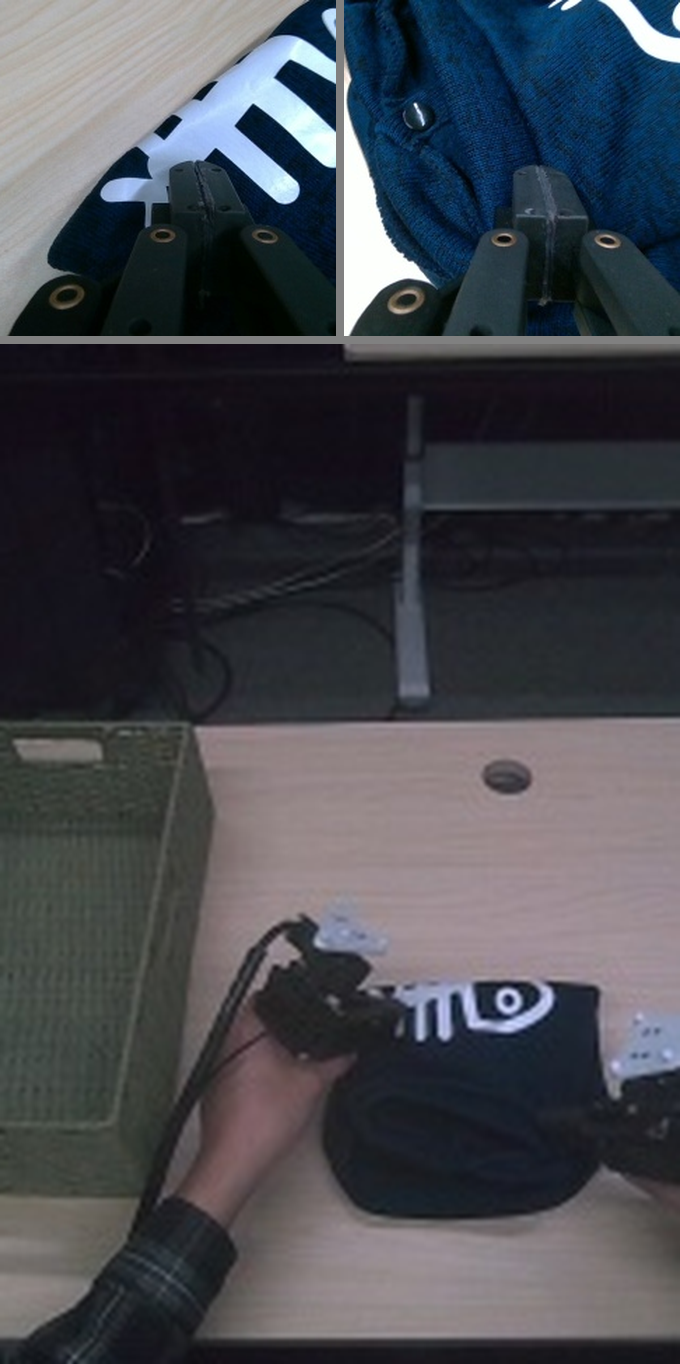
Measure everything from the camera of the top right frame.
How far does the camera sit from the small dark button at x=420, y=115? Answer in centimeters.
around 15.5 centimeters

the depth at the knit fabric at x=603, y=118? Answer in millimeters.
around 114 millimeters

